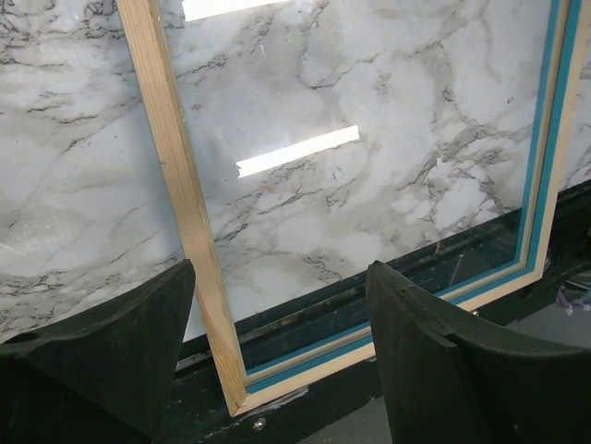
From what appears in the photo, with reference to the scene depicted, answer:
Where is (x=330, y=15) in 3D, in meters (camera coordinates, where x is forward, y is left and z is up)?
(0.217, -0.019, 0.128)

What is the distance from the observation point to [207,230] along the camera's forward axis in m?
0.218

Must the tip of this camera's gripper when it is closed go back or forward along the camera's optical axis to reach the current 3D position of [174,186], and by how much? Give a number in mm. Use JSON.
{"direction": "forward", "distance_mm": 46}

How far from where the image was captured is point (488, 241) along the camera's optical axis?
34.9cm

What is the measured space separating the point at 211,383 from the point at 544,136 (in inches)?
13.82

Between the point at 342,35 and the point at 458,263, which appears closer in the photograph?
the point at 342,35

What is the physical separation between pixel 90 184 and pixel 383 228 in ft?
0.678

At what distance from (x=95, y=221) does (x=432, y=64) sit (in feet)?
0.806

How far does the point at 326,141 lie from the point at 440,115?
100mm

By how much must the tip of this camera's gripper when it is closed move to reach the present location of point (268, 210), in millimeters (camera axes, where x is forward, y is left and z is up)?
(95, 14, 29)

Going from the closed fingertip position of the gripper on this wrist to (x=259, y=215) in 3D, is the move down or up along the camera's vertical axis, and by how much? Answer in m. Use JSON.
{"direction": "up", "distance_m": 0.026}

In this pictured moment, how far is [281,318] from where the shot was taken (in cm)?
28.0

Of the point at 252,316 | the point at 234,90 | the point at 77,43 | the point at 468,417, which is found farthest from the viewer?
the point at 252,316

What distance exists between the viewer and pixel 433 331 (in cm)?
8.0

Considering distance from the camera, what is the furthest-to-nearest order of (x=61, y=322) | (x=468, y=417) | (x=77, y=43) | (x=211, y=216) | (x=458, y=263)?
1. (x=458, y=263)
2. (x=211, y=216)
3. (x=77, y=43)
4. (x=61, y=322)
5. (x=468, y=417)

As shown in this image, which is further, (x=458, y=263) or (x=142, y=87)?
(x=458, y=263)

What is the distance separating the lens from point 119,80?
18.5 cm

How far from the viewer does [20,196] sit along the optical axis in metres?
0.185

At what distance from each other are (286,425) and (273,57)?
11.58 inches

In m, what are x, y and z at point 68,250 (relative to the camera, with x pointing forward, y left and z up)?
(0.203, 0.130, -0.013)

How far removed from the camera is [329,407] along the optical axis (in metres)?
0.333

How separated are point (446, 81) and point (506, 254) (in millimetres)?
199

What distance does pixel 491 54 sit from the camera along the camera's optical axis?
27.6 cm

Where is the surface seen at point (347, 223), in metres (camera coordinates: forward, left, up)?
(0.274, -0.038, 0.002)

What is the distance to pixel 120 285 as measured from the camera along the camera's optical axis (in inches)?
8.70

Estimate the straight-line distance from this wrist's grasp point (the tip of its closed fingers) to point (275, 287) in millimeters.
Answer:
122

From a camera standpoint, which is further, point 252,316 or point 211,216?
point 252,316
